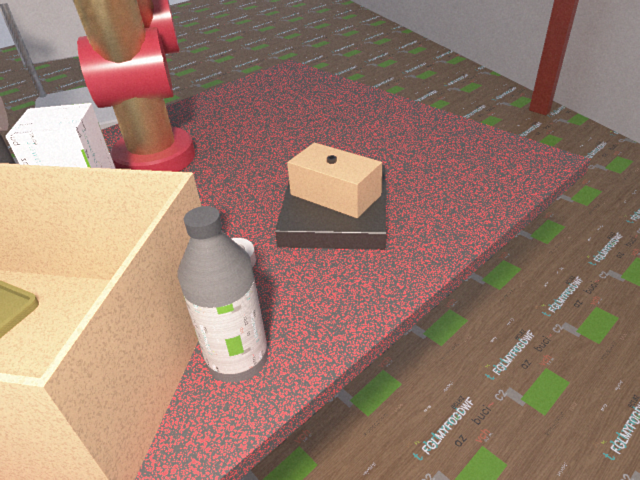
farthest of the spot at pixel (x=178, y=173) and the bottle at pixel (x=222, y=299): The spot at pixel (x=178, y=173)
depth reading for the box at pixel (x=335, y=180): 65.1 centimetres
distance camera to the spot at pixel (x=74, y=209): 56.7 centimetres
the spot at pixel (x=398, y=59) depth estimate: 344.9 centimetres
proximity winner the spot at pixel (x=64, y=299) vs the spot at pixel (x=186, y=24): The spot at pixel (x=64, y=299)
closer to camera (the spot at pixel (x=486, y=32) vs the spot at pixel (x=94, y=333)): The spot at pixel (x=94, y=333)
